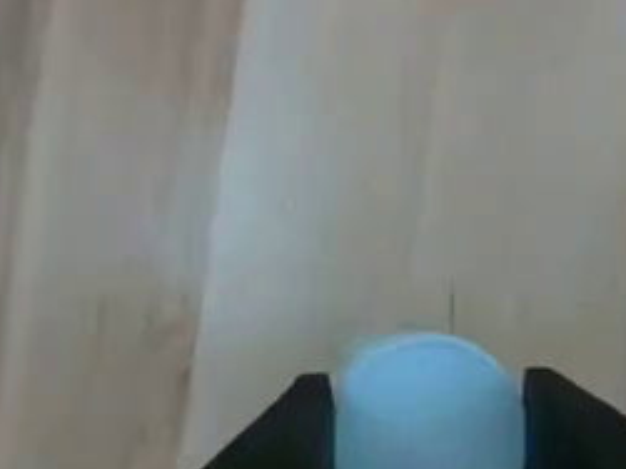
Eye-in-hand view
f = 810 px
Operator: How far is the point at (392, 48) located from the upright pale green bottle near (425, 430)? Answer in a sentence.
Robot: It's about 101 millimeters.
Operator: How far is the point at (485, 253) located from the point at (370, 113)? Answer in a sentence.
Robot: It's about 39 millimeters.
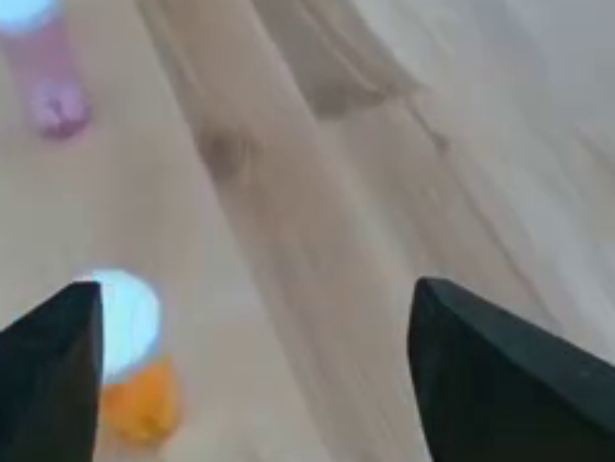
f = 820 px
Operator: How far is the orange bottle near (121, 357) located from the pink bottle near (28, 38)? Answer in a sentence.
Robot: It's about 116 millimeters.
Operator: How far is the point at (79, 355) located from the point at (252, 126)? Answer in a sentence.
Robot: It's about 209 millimeters.
